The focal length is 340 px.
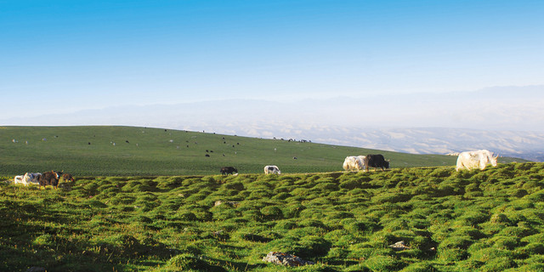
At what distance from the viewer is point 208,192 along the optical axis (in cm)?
4538

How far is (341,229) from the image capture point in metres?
24.6

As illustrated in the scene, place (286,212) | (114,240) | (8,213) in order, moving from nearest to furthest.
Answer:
1. (114,240)
2. (8,213)
3. (286,212)

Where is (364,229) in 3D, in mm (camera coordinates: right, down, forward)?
(6833, 6959, 25406)

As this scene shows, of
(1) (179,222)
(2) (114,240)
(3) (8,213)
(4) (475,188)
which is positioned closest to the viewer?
(2) (114,240)

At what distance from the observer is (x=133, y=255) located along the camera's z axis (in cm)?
1700

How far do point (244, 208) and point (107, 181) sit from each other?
103 ft

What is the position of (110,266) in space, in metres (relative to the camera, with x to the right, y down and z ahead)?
(-6.90, 5.59, 14.69)

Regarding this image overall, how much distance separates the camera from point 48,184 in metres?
45.1

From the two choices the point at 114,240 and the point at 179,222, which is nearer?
the point at 114,240

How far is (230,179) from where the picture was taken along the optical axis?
56562 millimetres

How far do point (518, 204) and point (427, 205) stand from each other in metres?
7.18

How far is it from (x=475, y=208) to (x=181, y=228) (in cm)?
2436

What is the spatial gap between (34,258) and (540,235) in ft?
85.4

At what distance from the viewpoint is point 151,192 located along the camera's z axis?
4759 cm

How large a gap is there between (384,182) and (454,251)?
92.1 ft

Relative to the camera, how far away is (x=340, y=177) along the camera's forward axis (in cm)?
5216

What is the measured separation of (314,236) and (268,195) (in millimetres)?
20656

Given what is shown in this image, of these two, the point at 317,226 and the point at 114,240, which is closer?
the point at 114,240

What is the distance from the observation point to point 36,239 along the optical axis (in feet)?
57.1

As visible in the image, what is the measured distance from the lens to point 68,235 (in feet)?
63.6

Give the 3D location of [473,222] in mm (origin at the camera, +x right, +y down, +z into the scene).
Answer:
(14975, 6400, 25438)

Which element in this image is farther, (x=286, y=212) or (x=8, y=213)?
(x=286, y=212)
